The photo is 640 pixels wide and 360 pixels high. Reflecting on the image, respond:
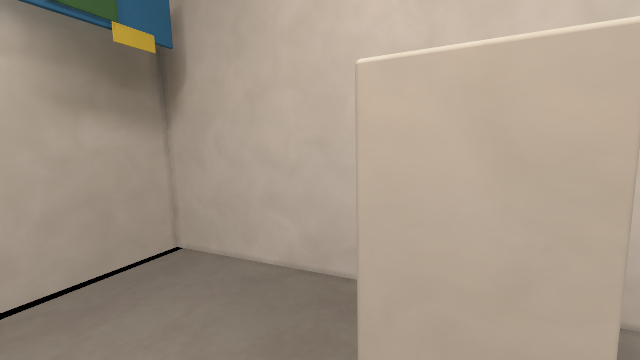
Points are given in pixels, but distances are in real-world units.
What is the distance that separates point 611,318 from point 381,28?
182.4 centimetres

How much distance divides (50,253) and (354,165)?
2232mm

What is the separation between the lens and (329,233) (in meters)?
2.208

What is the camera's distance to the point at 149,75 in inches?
104.69

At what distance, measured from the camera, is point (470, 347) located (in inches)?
24.86

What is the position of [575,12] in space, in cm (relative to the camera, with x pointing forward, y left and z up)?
(146.3, -128.7, 84.4)

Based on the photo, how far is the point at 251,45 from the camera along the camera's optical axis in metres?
2.302

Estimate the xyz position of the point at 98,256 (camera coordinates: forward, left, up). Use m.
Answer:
(2.322, 1.772, -0.612)

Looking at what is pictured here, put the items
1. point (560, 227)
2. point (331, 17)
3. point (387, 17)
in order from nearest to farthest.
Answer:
point (560, 227), point (387, 17), point (331, 17)

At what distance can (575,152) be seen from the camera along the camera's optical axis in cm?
51.6

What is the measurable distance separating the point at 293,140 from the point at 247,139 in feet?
1.459

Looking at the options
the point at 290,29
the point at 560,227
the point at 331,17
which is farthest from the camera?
the point at 290,29

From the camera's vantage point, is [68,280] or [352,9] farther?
[68,280]

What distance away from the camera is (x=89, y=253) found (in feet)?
7.428

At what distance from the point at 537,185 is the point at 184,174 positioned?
2836 mm

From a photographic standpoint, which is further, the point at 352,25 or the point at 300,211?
the point at 300,211

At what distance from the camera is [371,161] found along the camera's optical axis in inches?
26.58

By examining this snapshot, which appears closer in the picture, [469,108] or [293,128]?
[469,108]

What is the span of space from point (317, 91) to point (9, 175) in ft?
6.784

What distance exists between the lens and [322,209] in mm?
2209

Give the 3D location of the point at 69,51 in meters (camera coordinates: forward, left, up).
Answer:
(2.110, 1.821, 0.934)

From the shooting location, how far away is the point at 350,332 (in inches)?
61.32

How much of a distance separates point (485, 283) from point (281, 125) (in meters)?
1.902
